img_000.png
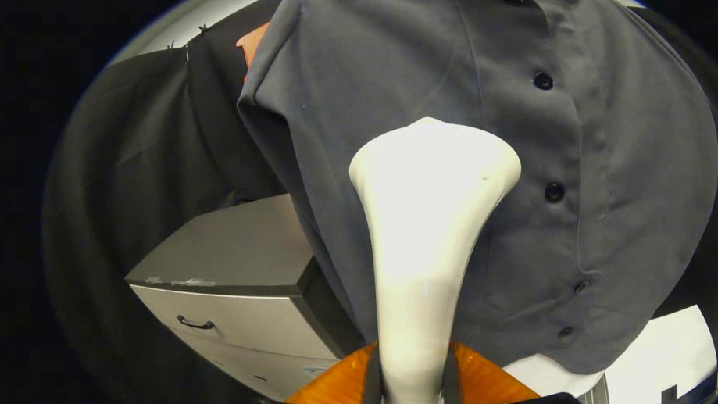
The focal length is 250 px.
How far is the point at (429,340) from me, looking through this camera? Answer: The distance from the camera to the point at (429,340) is 92 mm.
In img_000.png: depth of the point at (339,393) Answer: The distance between the lens and the point at (339,393) is 72 mm.
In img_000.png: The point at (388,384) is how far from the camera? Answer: The scene depth at the point at (388,384) is 88 mm.
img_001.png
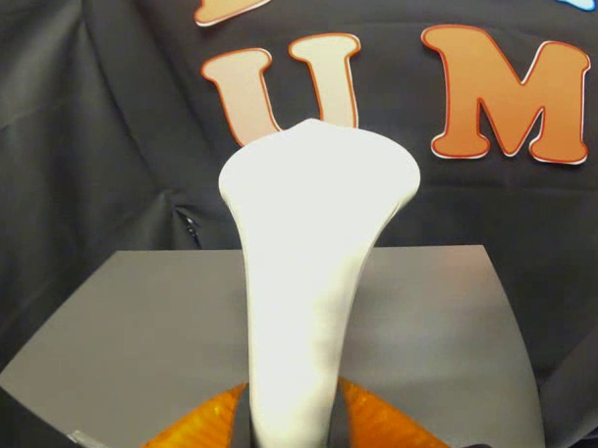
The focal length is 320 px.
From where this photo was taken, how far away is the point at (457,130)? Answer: The z-distance from the camera to the point at (457,130) is 535 mm.
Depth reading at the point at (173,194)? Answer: From the viewpoint of this photo, the point at (173,194) is 824 mm away.
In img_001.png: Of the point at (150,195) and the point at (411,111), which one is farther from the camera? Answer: Checking the point at (411,111) against the point at (150,195), the farther from the camera turns out to be the point at (150,195).
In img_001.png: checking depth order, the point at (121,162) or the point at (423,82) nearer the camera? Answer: Of the point at (121,162) and the point at (423,82), nearest the camera position is the point at (423,82).
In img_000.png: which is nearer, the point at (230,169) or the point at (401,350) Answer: Between the point at (230,169) and the point at (401,350), the lens is nearest to the point at (401,350).
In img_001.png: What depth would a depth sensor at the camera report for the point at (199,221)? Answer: The distance from the camera to the point at (199,221) is 883 mm.
